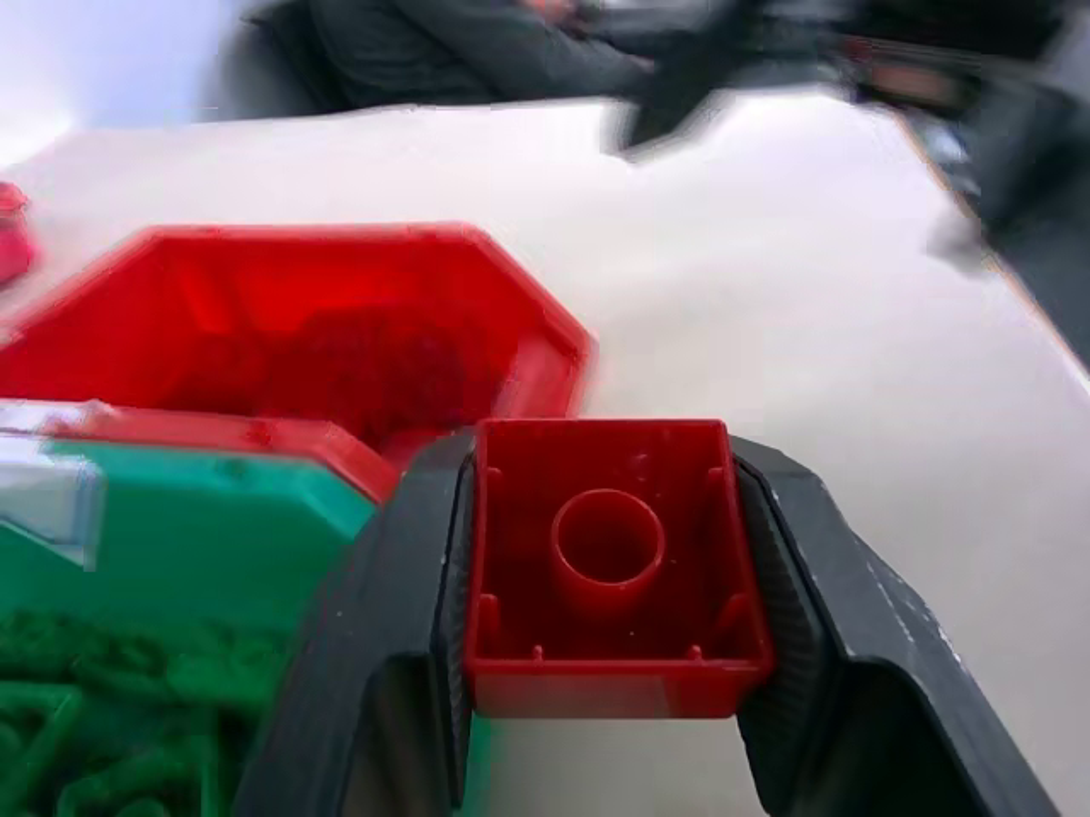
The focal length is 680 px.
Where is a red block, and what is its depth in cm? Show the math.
Position in the image: (615, 603)
Edge pixels: (619, 421), (619, 715)
Size in pixels = 715 - 421 = 294 px
True size ≈ 3.5 cm
Distance from the camera = focal length · true size / size in pixels = 680 · 3.5 / 294 = 8.1 cm
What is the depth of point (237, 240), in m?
0.259
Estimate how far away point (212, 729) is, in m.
0.162
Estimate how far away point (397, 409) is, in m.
0.245
